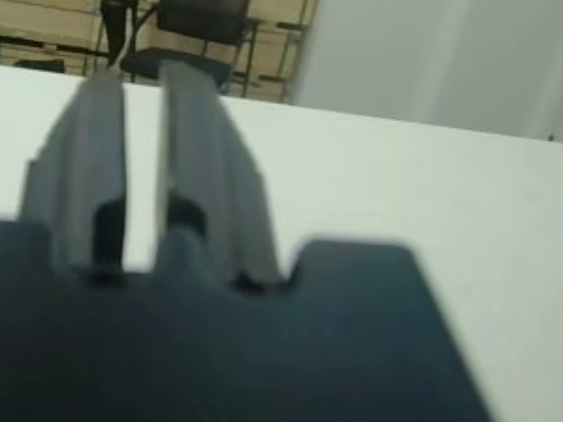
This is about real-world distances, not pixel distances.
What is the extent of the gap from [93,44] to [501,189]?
2.360 meters

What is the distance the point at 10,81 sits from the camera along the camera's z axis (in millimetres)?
529

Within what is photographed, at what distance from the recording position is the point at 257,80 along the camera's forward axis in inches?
113.59

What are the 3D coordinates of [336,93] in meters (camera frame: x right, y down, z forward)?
(0.269, -0.580, 2.836)

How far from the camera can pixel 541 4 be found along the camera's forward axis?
2.672 meters

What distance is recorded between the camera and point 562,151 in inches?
31.18

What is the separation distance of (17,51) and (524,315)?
8.644 feet

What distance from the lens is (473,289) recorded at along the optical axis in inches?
15.64

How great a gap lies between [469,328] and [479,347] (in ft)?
0.052

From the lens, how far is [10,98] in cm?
48.6

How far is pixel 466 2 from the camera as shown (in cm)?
265.4

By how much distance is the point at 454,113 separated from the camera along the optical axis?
112.28 inches

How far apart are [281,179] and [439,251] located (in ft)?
0.413

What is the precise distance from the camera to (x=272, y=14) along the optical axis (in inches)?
108.94

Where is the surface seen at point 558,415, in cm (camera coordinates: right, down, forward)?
(12.0, 9.0, 30.5)

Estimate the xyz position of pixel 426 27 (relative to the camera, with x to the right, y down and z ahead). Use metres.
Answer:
(0.659, -0.851, 2.714)
